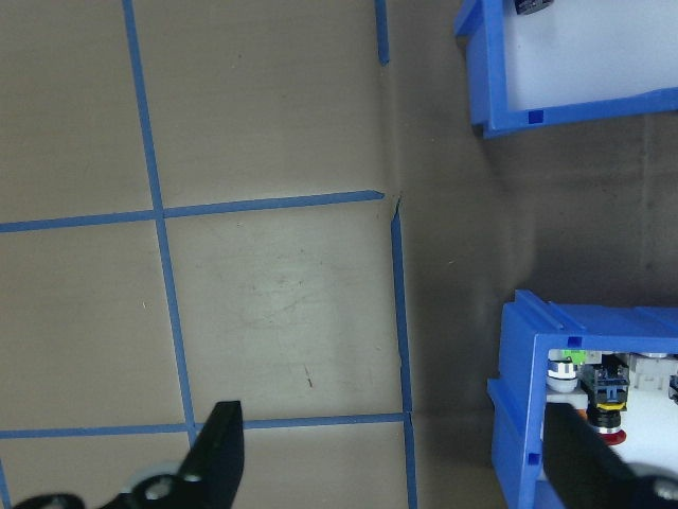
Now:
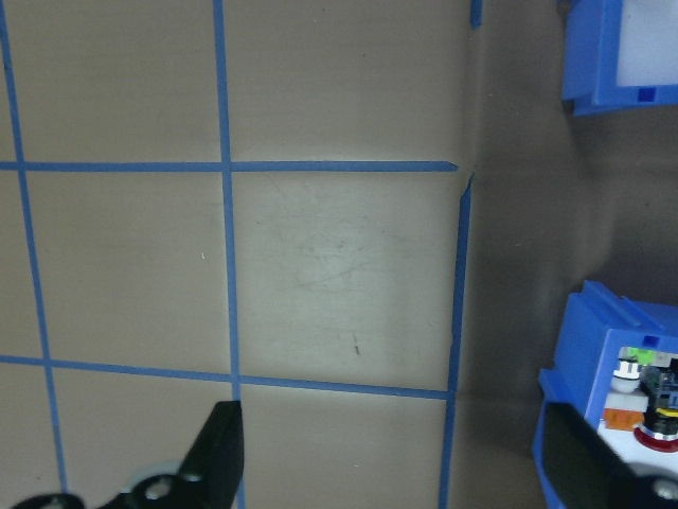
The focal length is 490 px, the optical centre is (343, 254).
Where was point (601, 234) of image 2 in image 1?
[524, 245]
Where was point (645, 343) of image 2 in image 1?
[570, 343]
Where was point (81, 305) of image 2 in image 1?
[21, 371]
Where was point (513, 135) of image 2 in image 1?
[432, 160]
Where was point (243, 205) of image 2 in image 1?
[180, 251]
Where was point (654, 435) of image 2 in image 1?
[599, 430]
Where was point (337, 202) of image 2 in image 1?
[273, 238]
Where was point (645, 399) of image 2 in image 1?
[585, 396]
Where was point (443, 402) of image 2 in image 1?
[400, 424]
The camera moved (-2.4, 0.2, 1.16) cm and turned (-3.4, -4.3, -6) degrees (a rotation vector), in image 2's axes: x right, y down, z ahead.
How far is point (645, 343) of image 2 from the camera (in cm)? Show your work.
In image 1: (570, 343)
Lens distortion: small
Without the rotation = (570, 343) rotated by (3.4, 4.3, 6) degrees = (604, 342)
Parallax in x = 604 - 645 = -41 px
Pixels from centre = 604 - 343 = 261 px
Depth = (focal length * move right - pixels from centre * move ahead) / parallax = (490 * (-2.4) - 261 * 1.16) / (-41) = (-1176 - 302.76) / (-41) = -1478.76 / (-41) = 36.1 cm
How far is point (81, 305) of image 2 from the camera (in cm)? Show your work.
In image 1: (21, 371)
Lens distortion: small
Without the rotation = (21, 371) rotated by (3.4, 4.3, 6) degrees = (66, 306)
Parallax in x = 66 - 81 = -15 px
Pixels from centre = 66 - 343 = -277 px
Depth = (focal length * move right - pixels from centre * move ahead) / parallax = (490 * (-2.4) - (-277) * 1.16) / (-15) = (-1176 - (-321.32)) / (-15) = -854.68 / (-15) = 57.0 cm
